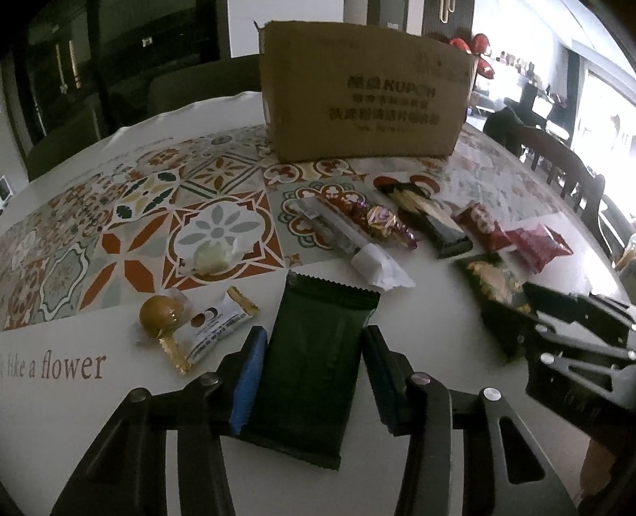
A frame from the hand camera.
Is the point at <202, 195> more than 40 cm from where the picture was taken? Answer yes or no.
no
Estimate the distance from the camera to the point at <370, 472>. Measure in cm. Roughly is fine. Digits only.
8
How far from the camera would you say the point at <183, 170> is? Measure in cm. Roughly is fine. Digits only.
25
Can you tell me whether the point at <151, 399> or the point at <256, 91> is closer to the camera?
point at <151, 399>
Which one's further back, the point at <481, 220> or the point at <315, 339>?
point at <481, 220>
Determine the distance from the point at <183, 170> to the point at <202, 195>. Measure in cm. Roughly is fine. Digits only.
8
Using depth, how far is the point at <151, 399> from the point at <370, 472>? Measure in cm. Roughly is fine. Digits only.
10
